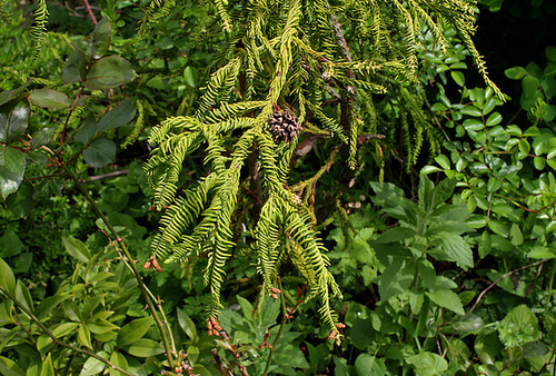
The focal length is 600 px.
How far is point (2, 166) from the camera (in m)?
0.36
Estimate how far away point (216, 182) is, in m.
0.33
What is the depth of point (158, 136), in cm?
33.4
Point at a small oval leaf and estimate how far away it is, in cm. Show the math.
Pixel: (49, 98)
Edges: (30, 96), (69, 102)
Size in the image = √((69 - 30)² + (102 - 96)²) = 39 px
Real size ≈ 2.5 cm
Depth = focal length · real size / size in the image = 600 · 2.5 / 39 = 38.5 cm
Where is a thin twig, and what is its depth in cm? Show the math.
Pixel: (132, 265)
Edges: (66, 165), (172, 367)
Size in the image = √((172 - 66)² + (367 - 165)²) = 228 px
Real size ≈ 15.3 cm
Depth = focal length · real size / size in the image = 600 · 15.3 / 228 = 40.3 cm
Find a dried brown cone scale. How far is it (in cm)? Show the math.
Pixel: (284, 127)
Edges: (272, 112), (295, 138)
Size in the image = √((295 - 272)² + (138 - 112)²) = 35 px
Real size ≈ 2.0 cm
Depth = focal length · real size / size in the image = 600 · 2.0 / 35 = 34.3 cm
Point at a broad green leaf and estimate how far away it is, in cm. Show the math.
Pixel: (109, 73)
Edges: (83, 82), (131, 67)
Size in the image = √((131 - 83)² + (82 - 67)²) = 50 px
Real size ≈ 3.2 cm
Depth = focal length · real size / size in the image = 600 · 3.2 / 50 = 38.4 cm
